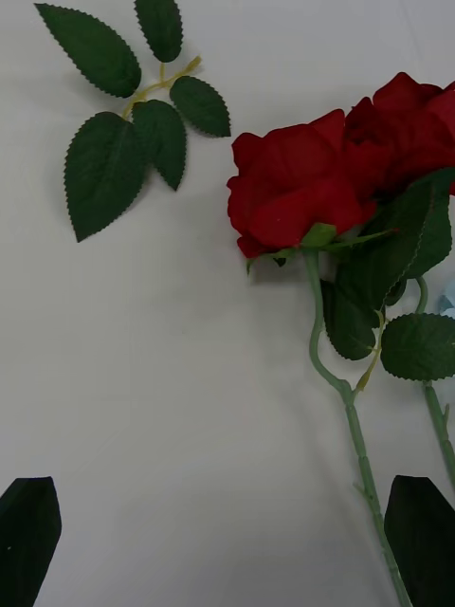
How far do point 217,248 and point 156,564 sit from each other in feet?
0.587

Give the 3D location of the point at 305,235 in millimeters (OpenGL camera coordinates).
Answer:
(40, 34, -185)

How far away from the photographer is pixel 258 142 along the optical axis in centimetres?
18.2

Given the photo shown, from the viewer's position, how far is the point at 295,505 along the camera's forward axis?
214 mm

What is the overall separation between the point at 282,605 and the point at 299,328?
15.5cm

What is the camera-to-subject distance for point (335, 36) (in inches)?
10.72

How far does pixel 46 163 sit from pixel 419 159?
211mm

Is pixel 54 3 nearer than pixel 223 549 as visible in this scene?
No

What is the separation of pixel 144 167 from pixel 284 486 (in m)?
0.206

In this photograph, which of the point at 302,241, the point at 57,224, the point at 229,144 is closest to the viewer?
the point at 302,241

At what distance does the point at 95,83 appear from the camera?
0.213 m

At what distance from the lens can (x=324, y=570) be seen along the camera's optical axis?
21.1cm

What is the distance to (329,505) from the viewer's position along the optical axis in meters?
0.217

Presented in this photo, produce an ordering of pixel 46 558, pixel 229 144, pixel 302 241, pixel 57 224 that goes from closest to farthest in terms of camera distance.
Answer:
1. pixel 46 558
2. pixel 302 241
3. pixel 57 224
4. pixel 229 144

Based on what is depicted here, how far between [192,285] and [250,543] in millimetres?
150

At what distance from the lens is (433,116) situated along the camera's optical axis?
194 millimetres

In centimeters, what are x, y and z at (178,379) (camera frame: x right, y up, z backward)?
(-2.7, -4.4, -21.3)

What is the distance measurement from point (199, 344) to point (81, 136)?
0.135m

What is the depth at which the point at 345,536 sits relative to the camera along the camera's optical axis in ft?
0.709

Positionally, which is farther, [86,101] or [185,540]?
[86,101]

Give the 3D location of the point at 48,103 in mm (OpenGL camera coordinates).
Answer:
(-108, 122, -224)

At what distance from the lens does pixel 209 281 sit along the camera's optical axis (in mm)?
226

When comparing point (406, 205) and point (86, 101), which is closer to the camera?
point (406, 205)
